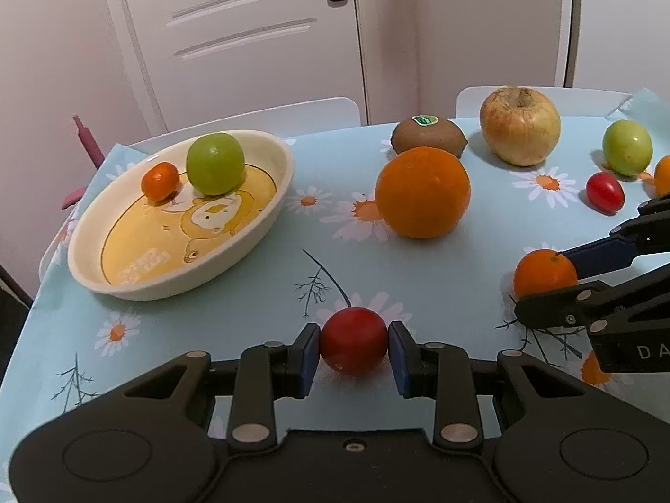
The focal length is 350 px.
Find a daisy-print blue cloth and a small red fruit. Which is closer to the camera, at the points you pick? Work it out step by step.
Daisy-print blue cloth: at (274, 263), depth ≈ 22.7 cm
Small red fruit: at (354, 339), depth ≈ 14.3 cm
Comparison: 14.3 < 22.7
Answer: small red fruit
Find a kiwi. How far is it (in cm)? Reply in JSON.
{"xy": [429, 135], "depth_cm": 27.1}
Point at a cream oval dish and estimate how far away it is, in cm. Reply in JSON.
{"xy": [123, 273], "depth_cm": 22.5}
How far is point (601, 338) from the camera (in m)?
0.096
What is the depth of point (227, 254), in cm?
19.6
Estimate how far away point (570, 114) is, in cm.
34.7
